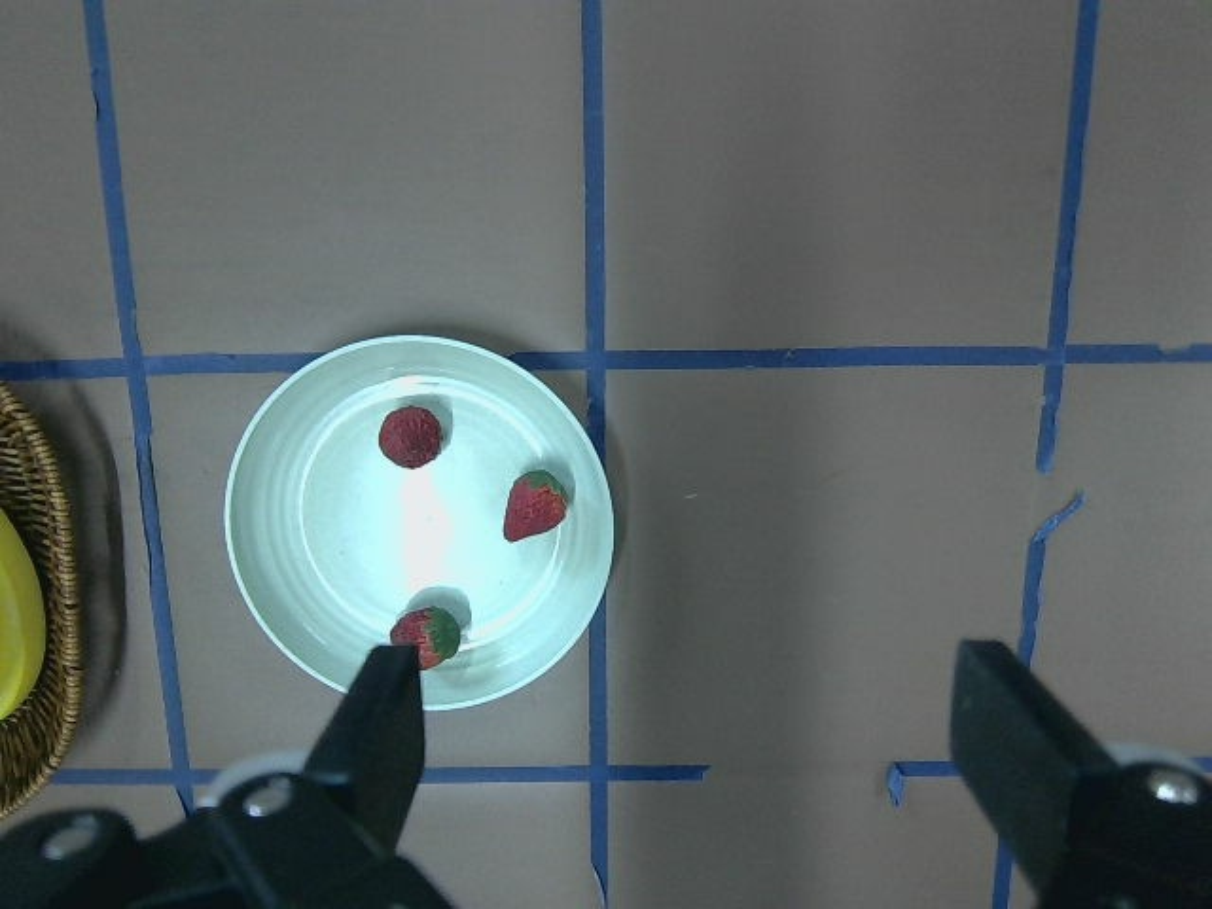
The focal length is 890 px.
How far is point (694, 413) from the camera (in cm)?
47.7
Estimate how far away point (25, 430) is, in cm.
44.9
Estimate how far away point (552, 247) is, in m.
0.455
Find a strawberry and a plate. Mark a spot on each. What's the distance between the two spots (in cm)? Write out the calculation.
Strawberry: pixel (536, 506), depth ≈ 45.7 cm
Plate: pixel (347, 540), depth ≈ 48.7 cm
Gap across the image ≈ 10.9 cm
Depth gap = 48.7 − 45.7 = 3.0 cm
Distance = √(gap across the image² + depth gap²) = √(10.9² + 3.0²) = 11.3 cm
